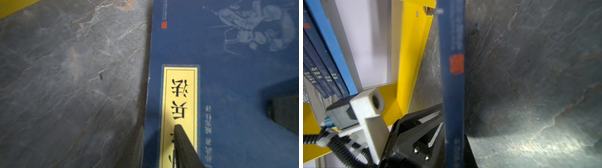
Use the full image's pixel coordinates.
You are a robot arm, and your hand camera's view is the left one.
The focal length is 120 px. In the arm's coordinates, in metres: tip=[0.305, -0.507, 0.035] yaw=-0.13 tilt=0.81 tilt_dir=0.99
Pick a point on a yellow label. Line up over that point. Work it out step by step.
Yellow label: pixel (179, 94)
Going straight down, the gripper lands at: (156, 133)
Gap right in the image ≈ 0.015 m
Gap up in the image ≈ 0.029 m
Image right, in the arm's axes = (cos(yaw), sin(yaw)) = (cos(-0.13), sin(-0.13)) = (0.992, -0.130)
Image up, in the arm's axes = (-sin(yaw), cos(yaw)) = (0.130, 0.992)
Move = gap right * image right + gap up * image up = 0.015 * (0.992, -0.130) + 0.029 * (0.130, 0.992) = (0.019, 0.027) m
New position = tip + move = (0.305, -0.507) + (0.019, 0.027) = (0.324, -0.480) m
Length of the move = sqrt(0.019^2 + 0.027^2) = 0.033 m
Already lined up (within 0.02 m)? 0.033 >= 0.02, so no
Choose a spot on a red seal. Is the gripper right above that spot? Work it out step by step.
Red seal: pixel (164, 25)
Going straight down, the gripper lands at: (156, 133)
Gap right in the image ≈ 0.008 m
Gap up in the image ≈ 0.094 m
Image right, in the arm's axes = (cos(yaw), sin(yaw)) = (cos(-0.13), sin(-0.13)) = (0.992, -0.130)
Image up, in the arm's axes = (-sin(yaw), cos(yaw)) = (0.130, 0.992)
Move = gap right * image right + gap up * image up = 0.008 * (0.992, -0.130) + 0.094 * (0.130, 0.992) = (0.020, 0.092) m
New position = tip + move = (0.305, -0.507) + (0.020, 0.092) = (0.325, -0.415) m
Length of the move = sqrt(0.020^2 + 0.092^2) = 0.094 m
Lined up (within 0.02 m)? 0.094 >= 0.02, so no
